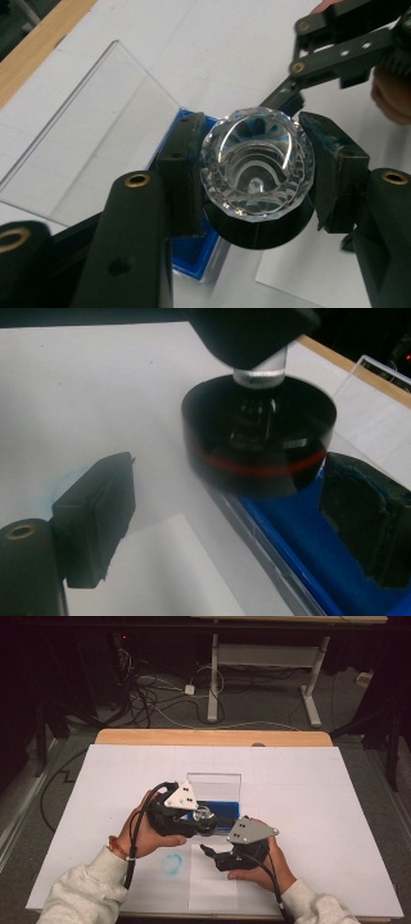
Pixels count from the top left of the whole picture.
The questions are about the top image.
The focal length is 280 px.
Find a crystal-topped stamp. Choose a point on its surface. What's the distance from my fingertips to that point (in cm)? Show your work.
Where the fingertips would meet: pixel (250, 142), depth ≈ 10.8 cm
Crystal-topped stamp: pixel (257, 168), depth ≈ 10.1 cm
Ahead = object depth − fingertip depth = 10.1 − 10.8 = -0.7 cm
Right of the fingertips ≈ 0.2 cm
Down from the fingertips ≈ 1.0 cm
Distance = √(ahead² + right² + down²) = √((-0.7)² + 0.2² + 1.0²) = 1.2 cm
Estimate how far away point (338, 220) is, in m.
0.087
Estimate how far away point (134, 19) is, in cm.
37.3
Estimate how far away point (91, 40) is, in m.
0.364
